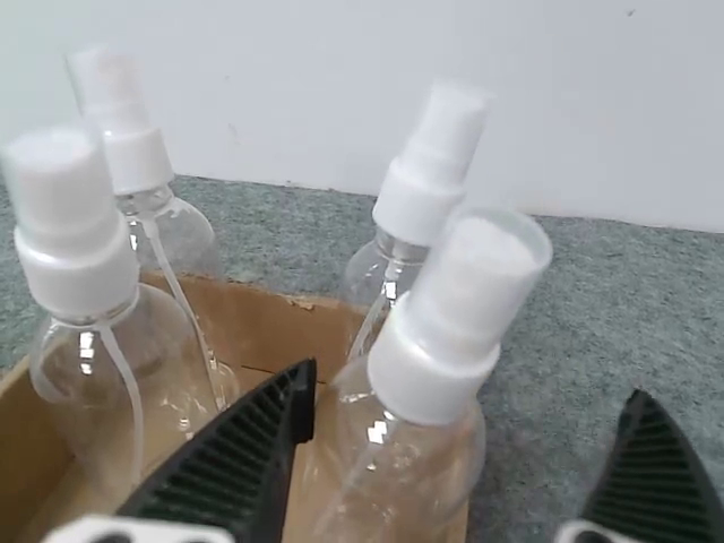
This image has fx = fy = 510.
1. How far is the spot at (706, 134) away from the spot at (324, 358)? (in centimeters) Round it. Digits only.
28
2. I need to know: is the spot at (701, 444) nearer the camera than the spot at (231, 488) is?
no
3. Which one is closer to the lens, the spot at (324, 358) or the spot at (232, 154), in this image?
spot at (324, 358)
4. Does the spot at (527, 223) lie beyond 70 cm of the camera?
no
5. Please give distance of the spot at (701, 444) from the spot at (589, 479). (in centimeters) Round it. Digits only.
6
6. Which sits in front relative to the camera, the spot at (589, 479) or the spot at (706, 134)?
spot at (589, 479)
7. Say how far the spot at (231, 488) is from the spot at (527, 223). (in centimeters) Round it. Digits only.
31
